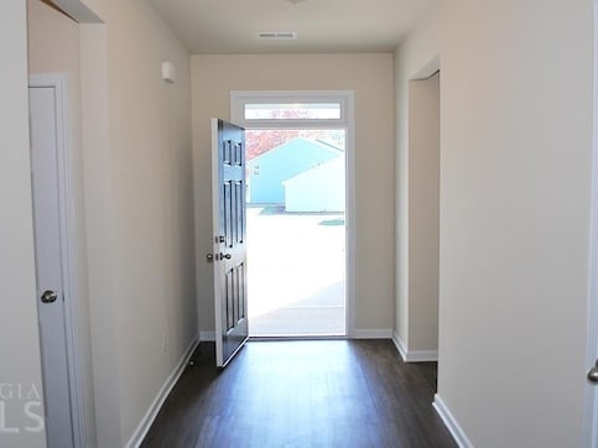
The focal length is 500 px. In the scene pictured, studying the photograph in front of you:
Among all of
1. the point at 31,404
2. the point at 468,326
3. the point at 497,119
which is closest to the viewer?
the point at 31,404

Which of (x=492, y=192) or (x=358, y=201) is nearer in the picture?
(x=492, y=192)

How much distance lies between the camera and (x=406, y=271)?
430 cm

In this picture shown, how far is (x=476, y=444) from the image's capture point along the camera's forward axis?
2636 millimetres

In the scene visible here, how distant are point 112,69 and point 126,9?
0.47m

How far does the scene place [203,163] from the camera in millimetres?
4800

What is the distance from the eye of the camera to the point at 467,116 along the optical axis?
2696mm

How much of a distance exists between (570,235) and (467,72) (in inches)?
52.3

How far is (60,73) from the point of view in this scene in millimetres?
2465

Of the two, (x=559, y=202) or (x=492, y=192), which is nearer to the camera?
(x=559, y=202)

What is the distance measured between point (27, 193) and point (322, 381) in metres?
2.76

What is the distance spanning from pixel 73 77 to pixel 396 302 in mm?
3407

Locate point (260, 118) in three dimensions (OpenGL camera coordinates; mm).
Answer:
(-369, 1018, -4804)

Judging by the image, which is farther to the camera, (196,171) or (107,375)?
(196,171)

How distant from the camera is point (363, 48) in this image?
4579mm

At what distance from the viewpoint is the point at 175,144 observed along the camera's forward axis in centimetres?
408

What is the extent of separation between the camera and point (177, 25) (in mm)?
3805

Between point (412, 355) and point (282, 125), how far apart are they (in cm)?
240

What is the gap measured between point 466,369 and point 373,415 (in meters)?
0.78

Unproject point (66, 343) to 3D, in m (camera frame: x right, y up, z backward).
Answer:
(-1.19, -0.61, -2.55)

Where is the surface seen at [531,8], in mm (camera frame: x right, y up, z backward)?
(889, 825, -1911)

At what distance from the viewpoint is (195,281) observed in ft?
15.7

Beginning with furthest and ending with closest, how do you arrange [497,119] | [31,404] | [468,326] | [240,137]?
1. [240,137]
2. [468,326]
3. [497,119]
4. [31,404]
